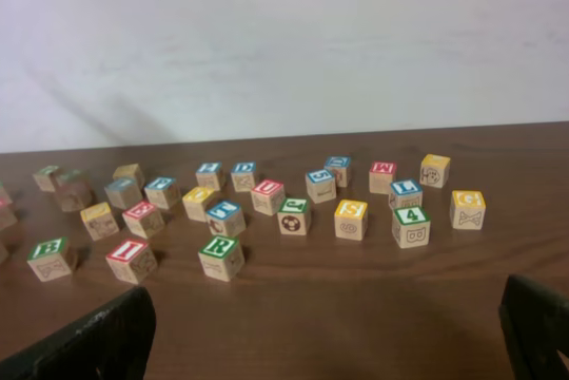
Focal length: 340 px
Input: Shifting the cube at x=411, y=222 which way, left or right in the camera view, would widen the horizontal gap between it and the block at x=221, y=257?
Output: Right
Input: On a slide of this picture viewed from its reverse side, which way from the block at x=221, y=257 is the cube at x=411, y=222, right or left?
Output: Left
